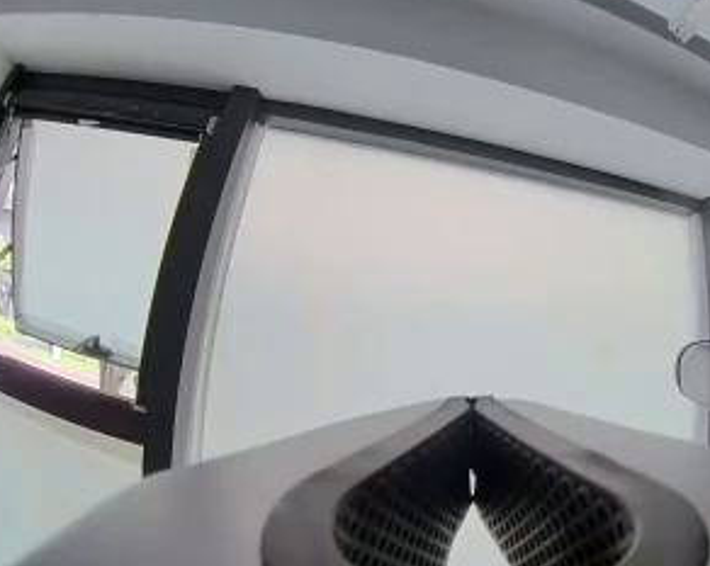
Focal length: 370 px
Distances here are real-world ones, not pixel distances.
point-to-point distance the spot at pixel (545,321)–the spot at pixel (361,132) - 762mm.
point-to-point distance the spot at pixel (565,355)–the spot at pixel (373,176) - 769mm.
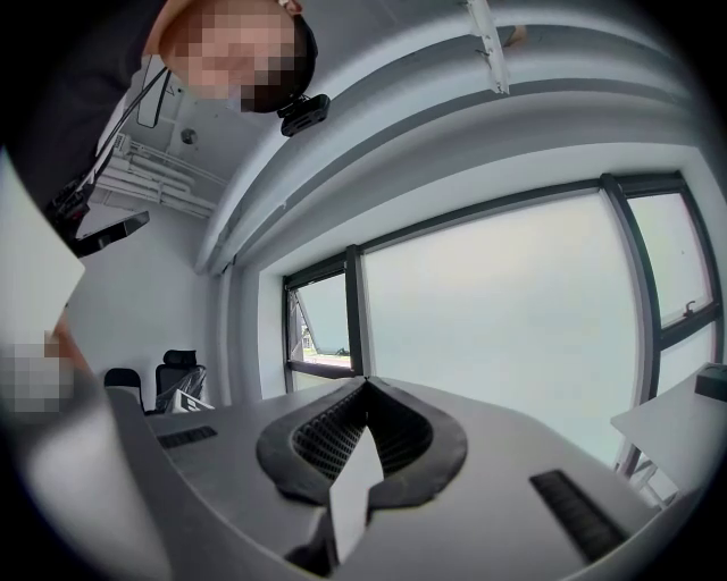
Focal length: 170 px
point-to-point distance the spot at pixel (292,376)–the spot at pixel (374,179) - 1707mm.
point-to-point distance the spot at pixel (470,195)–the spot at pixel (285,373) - 1921mm.
